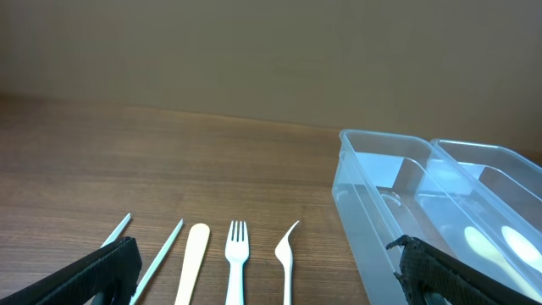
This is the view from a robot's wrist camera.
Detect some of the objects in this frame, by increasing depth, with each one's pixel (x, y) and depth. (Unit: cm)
1. white plastic fork: [237, 249]; 30.2 cm
2. white plastic spoon: [284, 252]; 30.8 cm
3. white plastic spoon: [474, 238]; 31.4 cm
4. clear plastic bin: [514, 183]; 39.1 cm
5. clear plastic bin: [386, 187]; 43.9 cm

